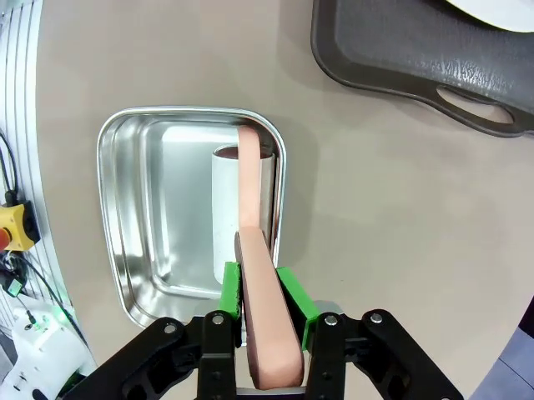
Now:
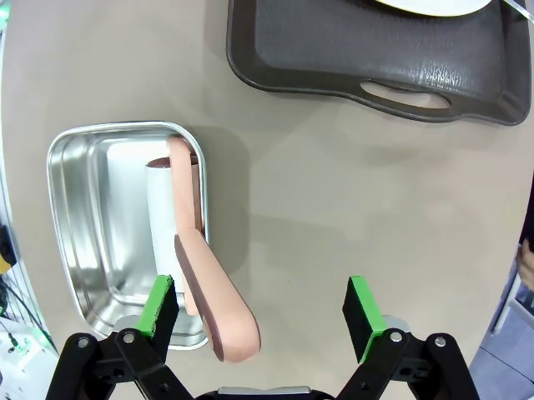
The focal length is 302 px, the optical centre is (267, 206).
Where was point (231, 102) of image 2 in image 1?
[305, 93]
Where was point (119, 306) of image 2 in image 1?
[162, 295]
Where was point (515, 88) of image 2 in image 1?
out of view
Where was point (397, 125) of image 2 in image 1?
[463, 133]
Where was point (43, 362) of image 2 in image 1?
[61, 341]
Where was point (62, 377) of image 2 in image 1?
on the gripper
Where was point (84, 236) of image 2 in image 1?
[131, 221]
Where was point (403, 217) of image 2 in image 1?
[458, 225]
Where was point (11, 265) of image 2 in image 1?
[34, 242]
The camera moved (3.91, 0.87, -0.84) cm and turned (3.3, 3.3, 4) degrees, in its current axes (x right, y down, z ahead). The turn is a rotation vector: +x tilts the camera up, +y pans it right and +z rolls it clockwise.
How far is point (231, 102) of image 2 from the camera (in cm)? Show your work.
Match in image 1: (305, 93)
Lens distortion: too large to triangulate
Depth by eye: about 22.9 cm
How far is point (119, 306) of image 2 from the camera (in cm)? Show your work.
Match in image 1: (162, 295)
Lens distortion: too large to triangulate
Depth by eye: about 26.6 cm
